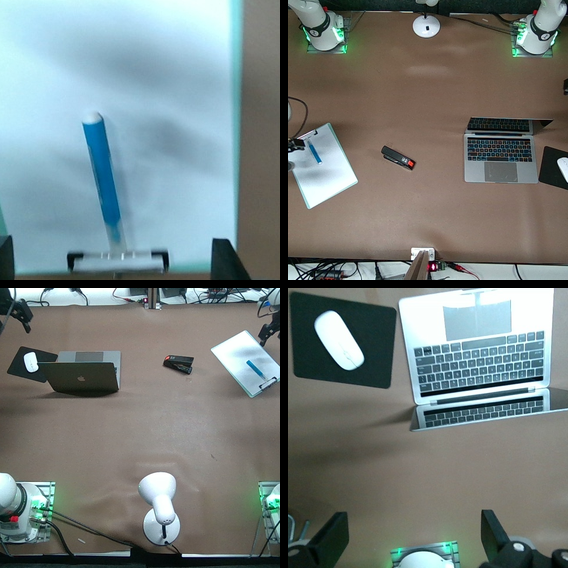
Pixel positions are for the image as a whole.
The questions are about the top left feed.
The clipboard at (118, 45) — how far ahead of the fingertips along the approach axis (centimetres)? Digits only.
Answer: 10.7
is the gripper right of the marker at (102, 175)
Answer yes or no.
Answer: Yes
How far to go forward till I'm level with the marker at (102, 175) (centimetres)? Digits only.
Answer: 11.5
